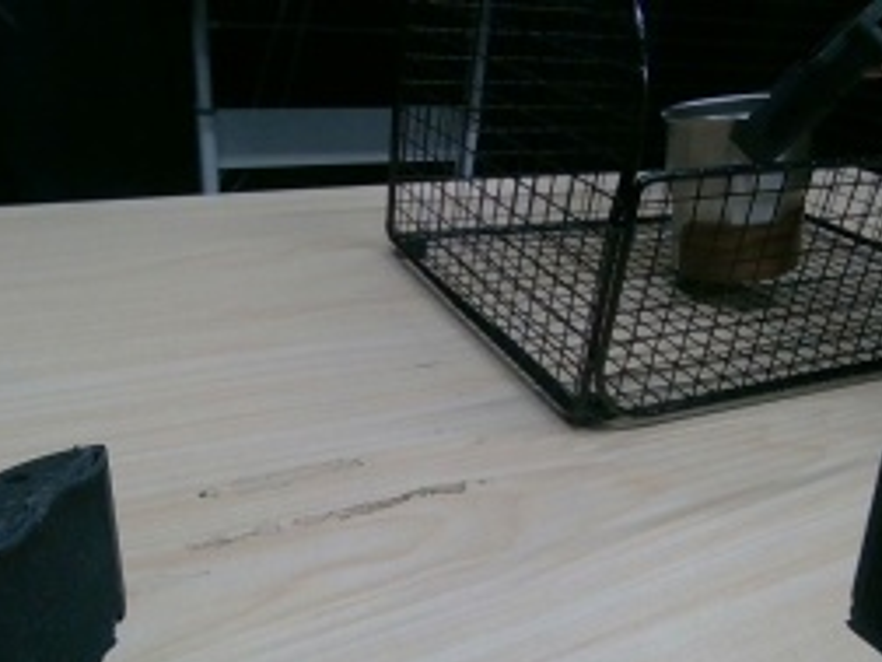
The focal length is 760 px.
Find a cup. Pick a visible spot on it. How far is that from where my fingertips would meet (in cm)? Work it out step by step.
Where the fingertips would meet: at (485, 471), depth ≈ 11.4 cm
Cup: at (715, 239), depth ≈ 39.1 cm
Forward = object depth - fingertip depth = 39.1 - 11.4 = 27.7 cm
Right of the fingertips ≈ 14.3 cm
Down from the fingertips ≈ -10.1 cm
Distance = √(forward² + right² + down²) = √(27.7² + 14.3² + (-10.1)²) = 32.8 cm
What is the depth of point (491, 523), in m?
0.248
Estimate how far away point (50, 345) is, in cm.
32.9
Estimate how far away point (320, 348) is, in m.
0.342
